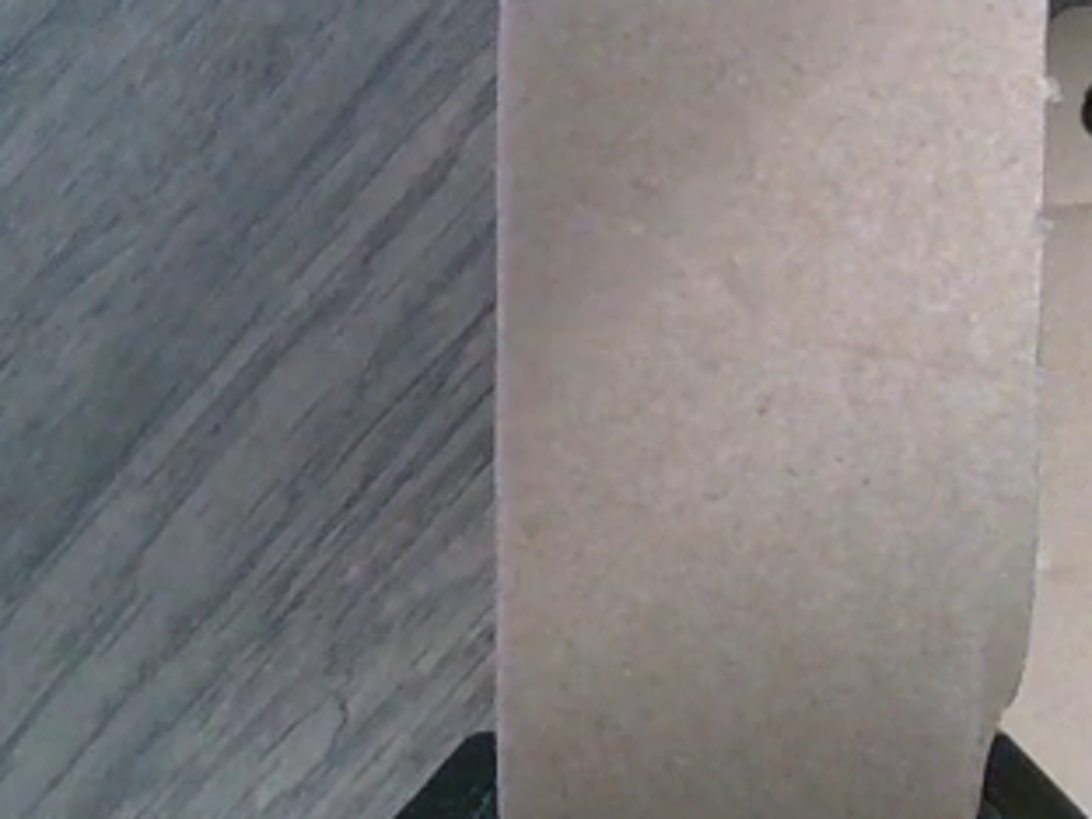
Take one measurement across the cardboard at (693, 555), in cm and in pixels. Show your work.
Physical size ≈ 2.9 cm
Endpoints: (500, 553), (1032, 559)
Size in pixels = sqrt((1032 - 500)^2 + (559 - 553)^2) = 532 px
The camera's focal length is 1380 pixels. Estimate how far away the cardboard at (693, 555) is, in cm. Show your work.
Depth = focal length * physical size / size in pixels = 1380 * 2.9 / 532 = 7.5 cm
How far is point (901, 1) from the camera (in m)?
0.07
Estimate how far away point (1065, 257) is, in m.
0.20
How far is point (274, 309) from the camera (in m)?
0.22
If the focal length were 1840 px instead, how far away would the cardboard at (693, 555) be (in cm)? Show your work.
Depth = focal length * physical size / size in pixels = 1840 * 2.9 / 532 = 10.0 cm
